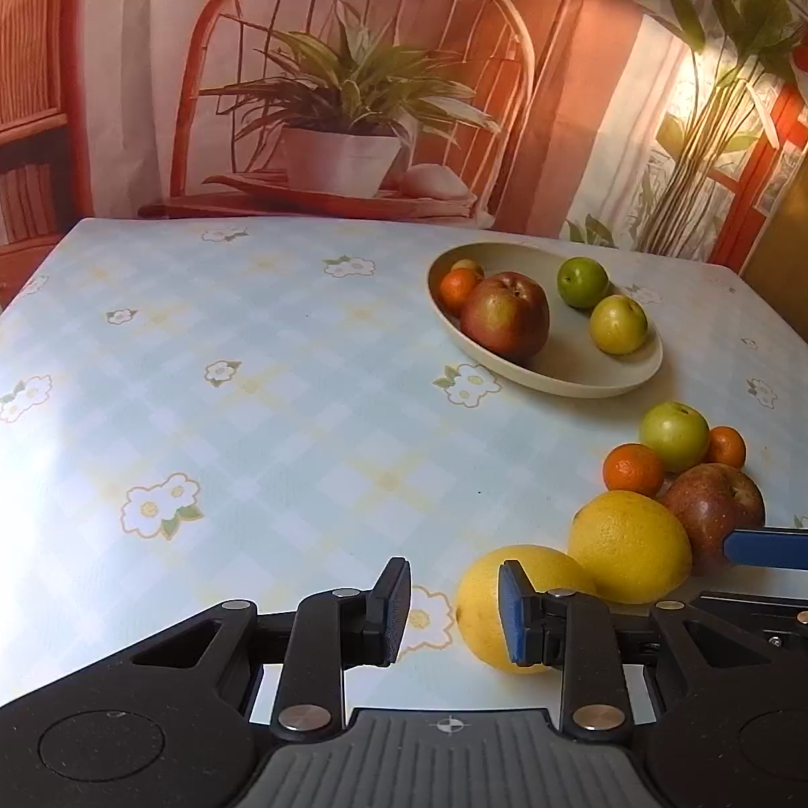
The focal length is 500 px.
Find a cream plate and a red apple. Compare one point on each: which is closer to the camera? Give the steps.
Cream plate: at (570, 366), depth ~ 36.2 cm
Red apple: at (507, 312), depth ~ 30.2 cm
Comparison: 30.2 < 36.2
Closer: red apple
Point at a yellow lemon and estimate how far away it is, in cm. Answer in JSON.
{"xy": [548, 568], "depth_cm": 19.1}
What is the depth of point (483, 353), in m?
0.313
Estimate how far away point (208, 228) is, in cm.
40.9
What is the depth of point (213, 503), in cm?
23.3
